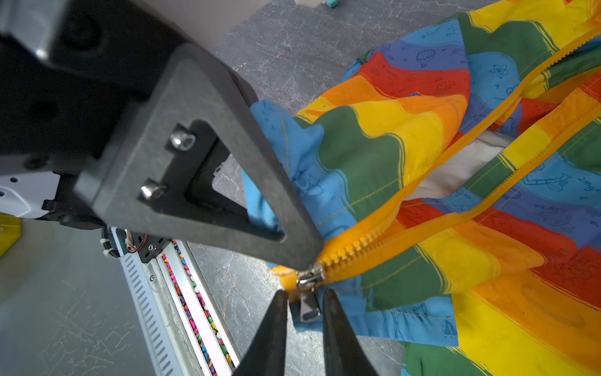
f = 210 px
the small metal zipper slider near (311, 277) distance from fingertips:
1.6 centimetres
